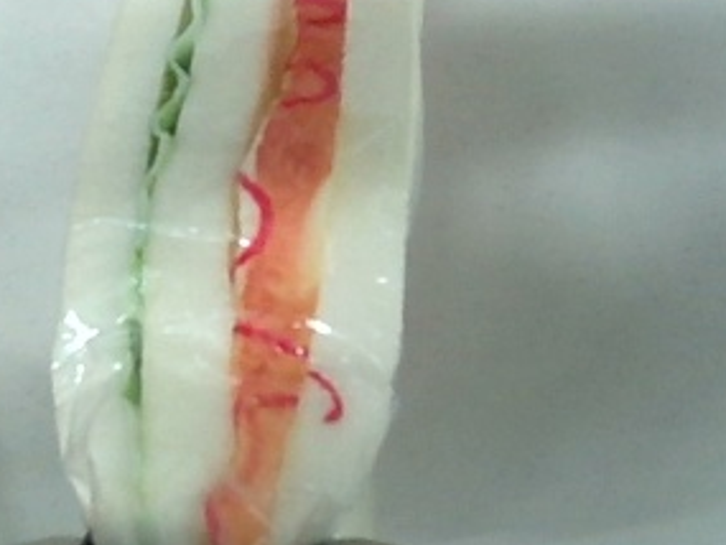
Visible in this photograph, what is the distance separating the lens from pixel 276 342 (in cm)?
11.9

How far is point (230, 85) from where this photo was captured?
5.22 inches

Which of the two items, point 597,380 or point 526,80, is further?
point 597,380

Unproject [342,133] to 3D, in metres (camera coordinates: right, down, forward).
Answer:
(-0.003, -0.018, 0.128)

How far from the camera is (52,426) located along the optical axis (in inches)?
9.59

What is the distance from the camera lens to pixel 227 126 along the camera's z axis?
12.9 cm

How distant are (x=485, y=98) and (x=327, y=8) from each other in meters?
0.083

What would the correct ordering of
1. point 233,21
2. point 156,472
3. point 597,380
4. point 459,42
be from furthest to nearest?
point 597,380
point 459,42
point 233,21
point 156,472

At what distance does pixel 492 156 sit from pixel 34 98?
0.340 ft

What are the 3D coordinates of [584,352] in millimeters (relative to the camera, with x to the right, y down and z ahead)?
(51, 18, 238)

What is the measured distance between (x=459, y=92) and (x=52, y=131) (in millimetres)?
92

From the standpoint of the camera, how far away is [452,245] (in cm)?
22.8

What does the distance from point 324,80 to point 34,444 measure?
153 mm

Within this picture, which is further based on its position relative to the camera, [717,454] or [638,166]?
[717,454]

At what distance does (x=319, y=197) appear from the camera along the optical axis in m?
0.124

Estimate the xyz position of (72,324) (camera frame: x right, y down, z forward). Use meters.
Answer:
(-0.036, 0.006, 0.121)

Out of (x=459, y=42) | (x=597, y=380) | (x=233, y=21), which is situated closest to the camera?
(x=233, y=21)

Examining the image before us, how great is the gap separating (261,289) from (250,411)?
0.048 feet

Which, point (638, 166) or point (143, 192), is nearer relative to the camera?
point (143, 192)

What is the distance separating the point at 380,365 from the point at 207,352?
0.82 inches

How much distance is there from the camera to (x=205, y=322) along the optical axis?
0.118 metres

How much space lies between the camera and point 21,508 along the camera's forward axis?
0.252 meters

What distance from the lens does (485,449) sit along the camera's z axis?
246mm
